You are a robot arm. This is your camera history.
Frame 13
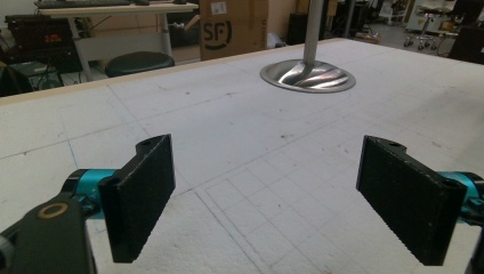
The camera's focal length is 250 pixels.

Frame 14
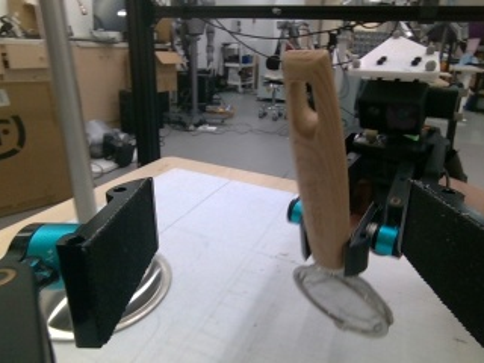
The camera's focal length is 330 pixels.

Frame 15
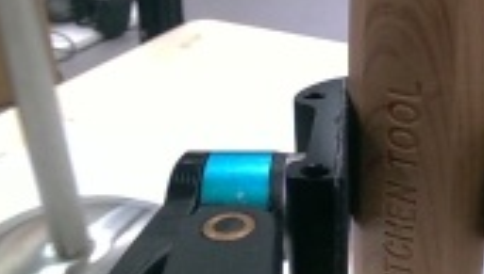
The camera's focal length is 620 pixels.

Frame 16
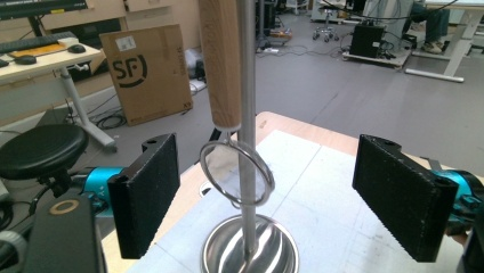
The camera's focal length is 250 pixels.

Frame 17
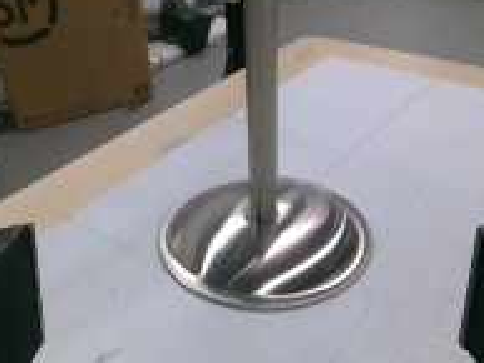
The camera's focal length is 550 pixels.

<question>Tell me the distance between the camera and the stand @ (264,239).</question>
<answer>About 0.371 meters</answer>
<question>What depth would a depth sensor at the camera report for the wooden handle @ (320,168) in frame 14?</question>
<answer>About 0.136 meters</answer>
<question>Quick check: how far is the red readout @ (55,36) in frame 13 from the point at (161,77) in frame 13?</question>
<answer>About 2.049 meters</answer>
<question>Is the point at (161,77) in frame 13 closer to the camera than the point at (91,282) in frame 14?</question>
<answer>No</answer>
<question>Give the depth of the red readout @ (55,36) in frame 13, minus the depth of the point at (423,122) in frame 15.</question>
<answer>1.753 meters</answer>
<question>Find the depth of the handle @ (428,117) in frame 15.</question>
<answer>About 0.089 meters</answer>
